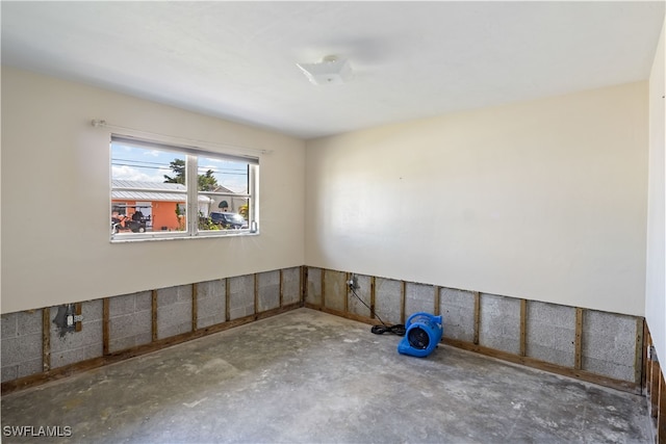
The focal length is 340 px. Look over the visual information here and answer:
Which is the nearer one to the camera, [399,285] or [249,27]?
[249,27]

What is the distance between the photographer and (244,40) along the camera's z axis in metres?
2.26

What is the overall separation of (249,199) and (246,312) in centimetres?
158

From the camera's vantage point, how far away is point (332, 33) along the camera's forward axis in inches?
84.9

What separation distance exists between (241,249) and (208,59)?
2.57m

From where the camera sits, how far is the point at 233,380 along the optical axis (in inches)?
120

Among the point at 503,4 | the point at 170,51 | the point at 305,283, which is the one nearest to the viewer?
the point at 503,4

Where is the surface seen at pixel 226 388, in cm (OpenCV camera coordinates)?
(-92, 144, 291)

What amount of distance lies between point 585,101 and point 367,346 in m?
3.29

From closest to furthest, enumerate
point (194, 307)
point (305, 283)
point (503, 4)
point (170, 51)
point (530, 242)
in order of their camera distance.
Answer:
point (503, 4), point (170, 51), point (530, 242), point (194, 307), point (305, 283)

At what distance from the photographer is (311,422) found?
2449 mm

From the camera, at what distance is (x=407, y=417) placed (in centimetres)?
252

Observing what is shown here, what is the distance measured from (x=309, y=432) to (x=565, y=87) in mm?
3571

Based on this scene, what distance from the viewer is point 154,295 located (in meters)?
3.69

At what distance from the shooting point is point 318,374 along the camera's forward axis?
3189mm

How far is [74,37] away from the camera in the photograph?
2271mm

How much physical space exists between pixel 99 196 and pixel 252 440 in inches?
103

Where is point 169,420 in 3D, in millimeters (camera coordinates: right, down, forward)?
(-1197, 1452, 2449)

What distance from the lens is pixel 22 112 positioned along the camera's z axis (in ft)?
9.12

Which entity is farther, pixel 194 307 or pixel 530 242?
pixel 194 307

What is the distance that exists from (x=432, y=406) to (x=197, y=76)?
3362mm

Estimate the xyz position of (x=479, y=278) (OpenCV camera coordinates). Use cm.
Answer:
(163, 63, 374)
